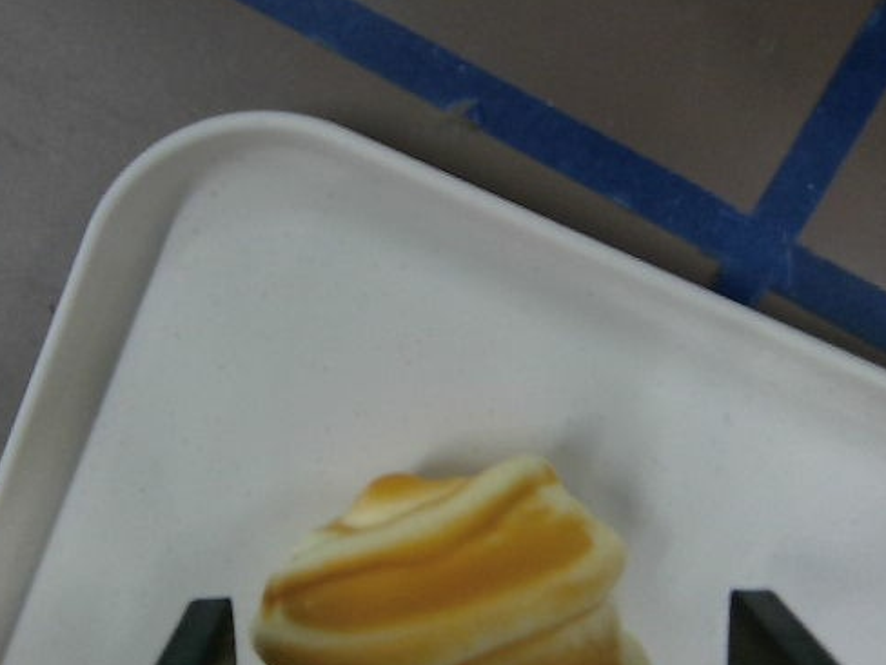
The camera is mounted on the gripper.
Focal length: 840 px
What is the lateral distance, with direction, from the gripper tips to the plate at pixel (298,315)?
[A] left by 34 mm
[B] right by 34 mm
[A] left by 34 mm
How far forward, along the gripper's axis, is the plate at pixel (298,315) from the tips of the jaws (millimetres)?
6 mm
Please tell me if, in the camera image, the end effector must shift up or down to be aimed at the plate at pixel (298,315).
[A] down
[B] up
[B] up
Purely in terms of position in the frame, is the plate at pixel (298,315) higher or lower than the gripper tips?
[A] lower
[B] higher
[B] higher
